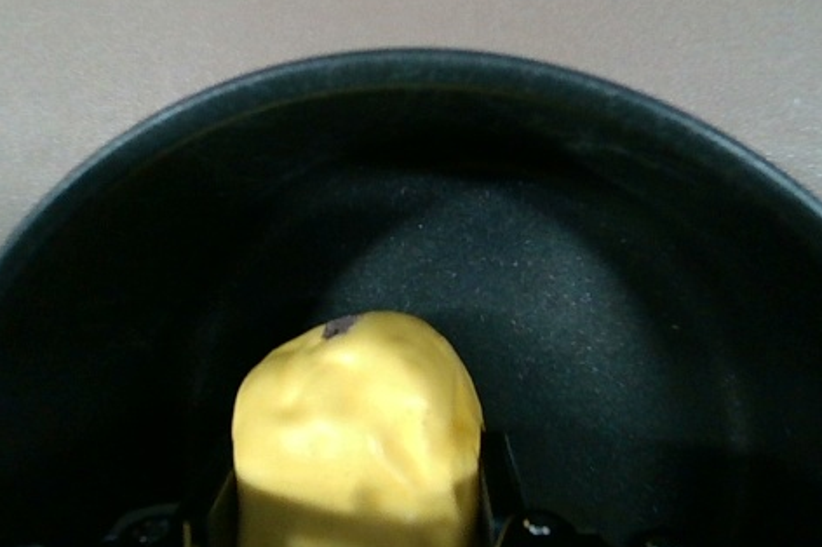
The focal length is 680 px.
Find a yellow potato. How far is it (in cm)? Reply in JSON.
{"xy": [356, 462], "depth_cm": 12.6}
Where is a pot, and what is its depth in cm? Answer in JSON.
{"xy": [685, 323], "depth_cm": 16.5}
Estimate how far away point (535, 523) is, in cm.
11.3
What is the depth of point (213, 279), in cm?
18.0
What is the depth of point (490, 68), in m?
0.095
